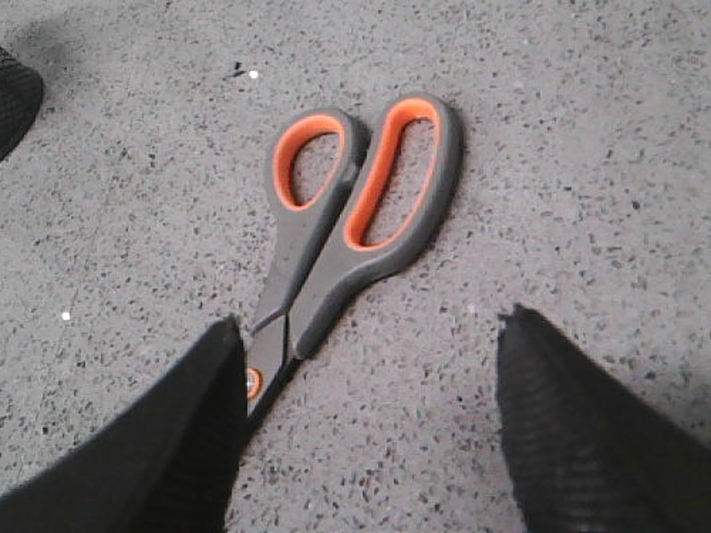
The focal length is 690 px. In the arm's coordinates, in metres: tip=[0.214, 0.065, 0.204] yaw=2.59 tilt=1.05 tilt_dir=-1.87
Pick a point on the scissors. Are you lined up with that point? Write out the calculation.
Scissors: at (343, 221)
Going straight down, the gripper lands at: (526, 485)
Error right in the image ~ -0.046 m
Error up in the image ~ 0.088 m
Image right, in the arm's axes = (cos(yaw), sin(yaw)) = (cos(2.59), sin(2.59)) = (-0.852, 0.524)
Image up, in the arm's axes = (-sin(yaw), cos(yaw)) = (-0.524, -0.852)
Move = error right * image right + error up * image up = -0.046 * (-0.852, 0.524) + 0.088 * (-0.524, -0.852) = (-0.007, -0.099) m
Target = tip + move = (0.214, 0.065) + (-0.007, -0.099) = (0.207, -0.034) m
Length of the move = sqrt((-0.007)**2 + (-0.099)**2) = 0.099 m
Lined up (within 0.02 m)? 0.099 >= 0.02, so no
